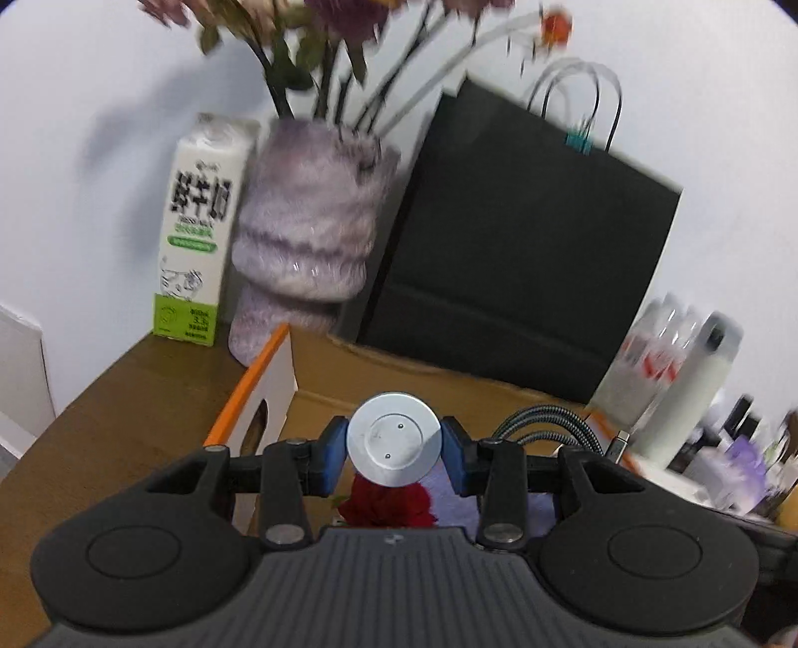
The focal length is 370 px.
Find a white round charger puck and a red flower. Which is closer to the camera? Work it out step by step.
White round charger puck: pixel (394, 430), depth ≈ 13.8 cm
Red flower: pixel (372, 505), depth ≈ 21.0 cm
Depths: 13.8 < 21.0
Answer: white round charger puck
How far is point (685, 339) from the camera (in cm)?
43.2
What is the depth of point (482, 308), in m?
0.337
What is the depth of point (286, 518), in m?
0.065
